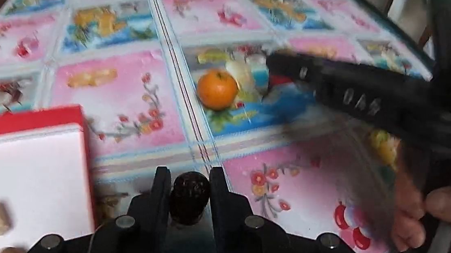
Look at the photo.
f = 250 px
**Question:** Estimate the small orange @ (215, 86)'s real width, not how big it looks in the image. [cm]
**Answer:** 3.4

**Question:** How far are the small orange @ (215, 86) and the red-rimmed white tray @ (26, 160) from each other in cm?
**Answer:** 16.9

**Question:** how far away is the red-rimmed white tray from the camera in this shot
[cm]
**Answer:** 16.8

**Question:** Work out how far the small orange @ (215, 86) is from the camera's viewpoint. [cm]
**Answer:** 20.6

